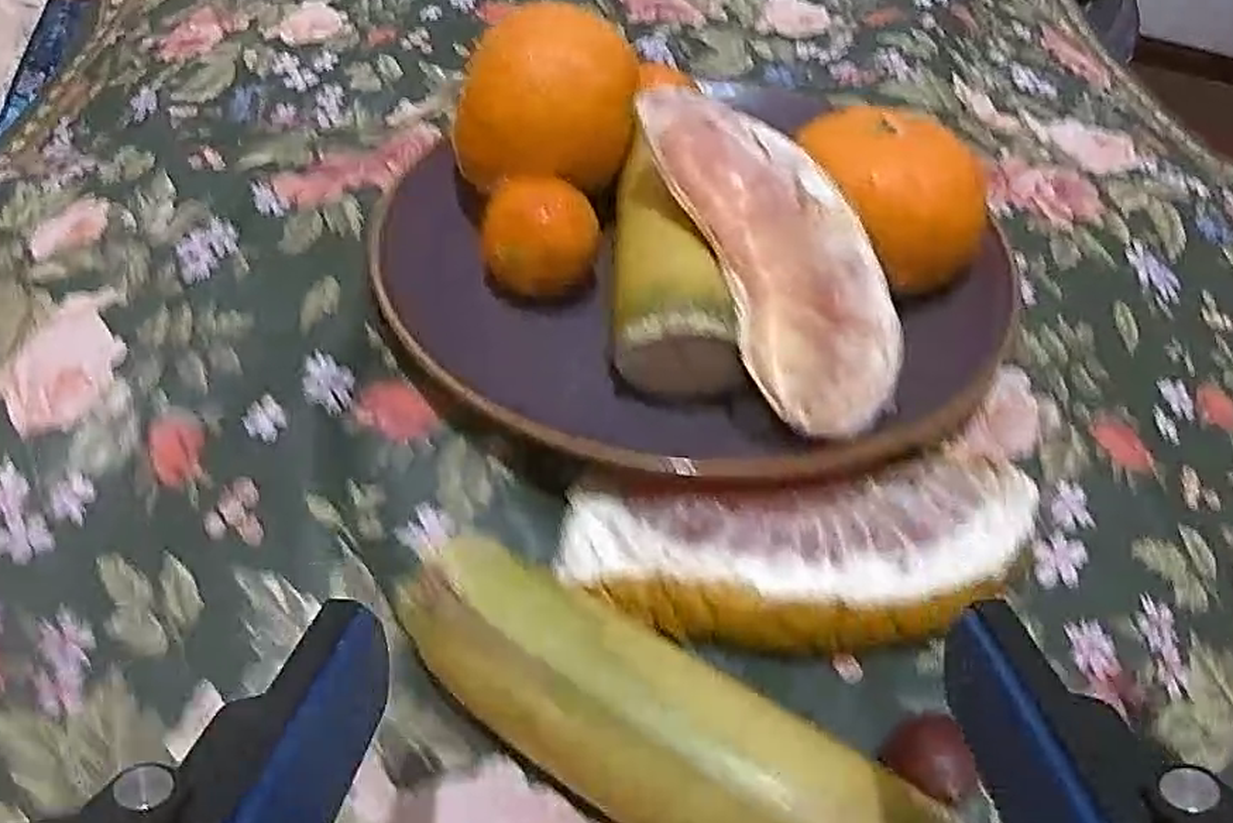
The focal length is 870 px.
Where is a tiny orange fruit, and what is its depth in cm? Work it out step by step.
Location: (538, 235)
Edges: (532, 297), (547, 178)
Span in the image = sqrt((547 - 532)**2 + (297 - 178)**2) = 120 px
True span ~ 3.3 cm
Depth = focal length * true span / span in the image = 870 * 3.3 / 120 = 23.9 cm
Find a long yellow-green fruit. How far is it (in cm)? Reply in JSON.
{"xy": [734, 789], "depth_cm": 13.5}
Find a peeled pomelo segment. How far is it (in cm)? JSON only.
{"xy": [820, 331], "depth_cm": 20.0}
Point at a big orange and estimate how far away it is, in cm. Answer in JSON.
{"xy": [545, 100], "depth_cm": 23.2}
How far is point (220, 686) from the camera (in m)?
0.158
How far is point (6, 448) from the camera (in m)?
0.175
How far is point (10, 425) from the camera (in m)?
0.178
